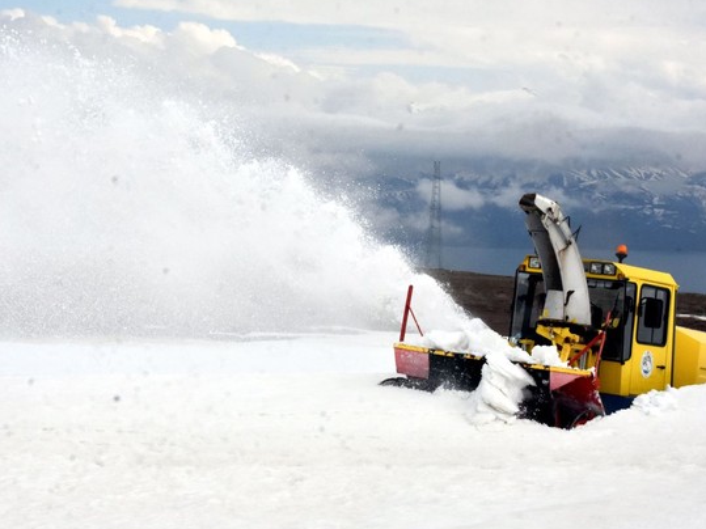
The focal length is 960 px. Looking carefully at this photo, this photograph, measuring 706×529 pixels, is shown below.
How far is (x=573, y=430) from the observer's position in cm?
1265

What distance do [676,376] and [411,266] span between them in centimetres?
1269

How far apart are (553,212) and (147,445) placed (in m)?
6.73

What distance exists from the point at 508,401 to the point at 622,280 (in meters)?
2.87

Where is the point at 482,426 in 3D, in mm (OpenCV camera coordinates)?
(1703, 2133, 12827)

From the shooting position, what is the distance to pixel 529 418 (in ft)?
43.2

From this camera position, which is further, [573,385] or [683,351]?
[683,351]

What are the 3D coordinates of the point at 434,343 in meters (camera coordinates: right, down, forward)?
(1.21, 1.18, 14.50)

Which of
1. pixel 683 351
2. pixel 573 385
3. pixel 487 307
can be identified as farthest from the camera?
pixel 487 307

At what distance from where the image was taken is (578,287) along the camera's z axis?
1434cm

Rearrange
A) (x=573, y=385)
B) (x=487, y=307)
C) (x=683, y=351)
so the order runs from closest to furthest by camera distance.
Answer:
(x=573, y=385), (x=683, y=351), (x=487, y=307)

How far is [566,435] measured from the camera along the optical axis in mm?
12419

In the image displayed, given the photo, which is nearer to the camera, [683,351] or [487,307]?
[683,351]

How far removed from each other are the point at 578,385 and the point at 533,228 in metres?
2.61

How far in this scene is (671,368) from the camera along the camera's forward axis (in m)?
15.2

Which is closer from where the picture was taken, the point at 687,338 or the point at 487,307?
the point at 687,338

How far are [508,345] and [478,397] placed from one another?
151cm

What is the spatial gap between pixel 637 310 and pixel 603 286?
617 mm

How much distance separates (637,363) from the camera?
14.5 m

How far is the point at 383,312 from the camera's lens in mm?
27910

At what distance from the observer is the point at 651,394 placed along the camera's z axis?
1369 cm

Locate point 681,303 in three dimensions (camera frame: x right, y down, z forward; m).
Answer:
(15.48, 1.83, 46.71)

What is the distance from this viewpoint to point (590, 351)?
46.9 feet
